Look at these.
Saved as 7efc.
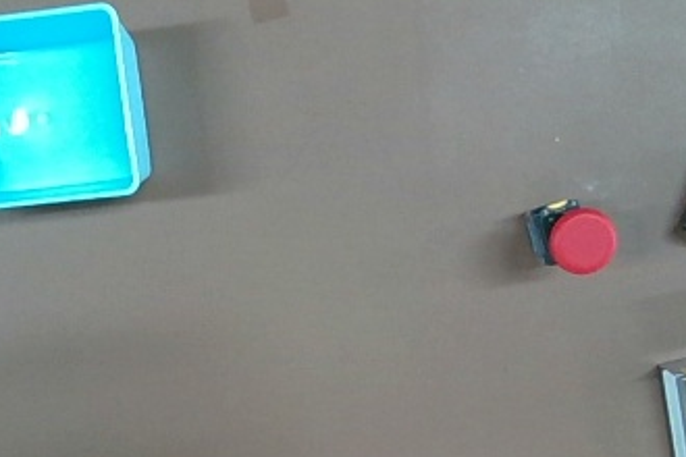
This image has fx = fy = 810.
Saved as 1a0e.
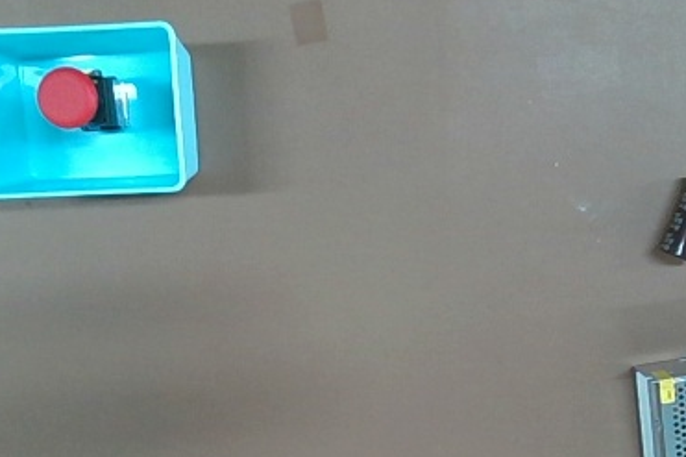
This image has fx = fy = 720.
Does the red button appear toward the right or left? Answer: left
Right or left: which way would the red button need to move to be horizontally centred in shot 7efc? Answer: left
